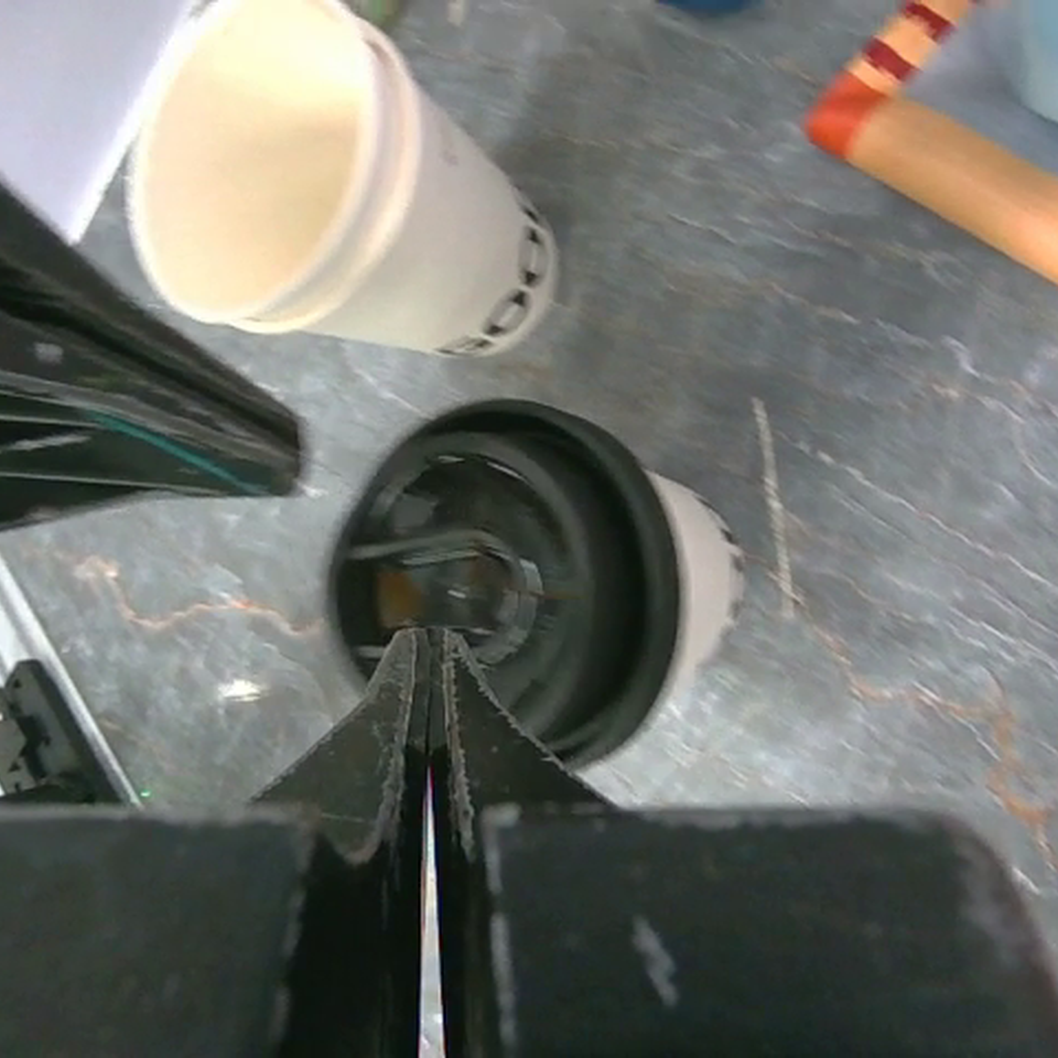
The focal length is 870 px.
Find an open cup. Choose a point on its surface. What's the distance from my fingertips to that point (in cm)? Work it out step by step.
Where the fingertips would meet: pixel (432, 651), depth: about 14.9 cm
Open cup: pixel (327, 179), depth: about 29.1 cm
Forward = object depth - fingertip depth = 29.1 - 14.9 = 14.2 cm
Right of the fingertips: about -3.7 cm
Down from the fingertips: about -14.0 cm
Straight-line distance = sqrt(forward^2 + right^2 + down^2) = sqrt(14.2^2 + (-3.7)^2 + (-14.0)^2) = 20.3 cm
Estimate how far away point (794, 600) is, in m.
0.267
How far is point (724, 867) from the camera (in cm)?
3.2
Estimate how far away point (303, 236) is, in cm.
29.2
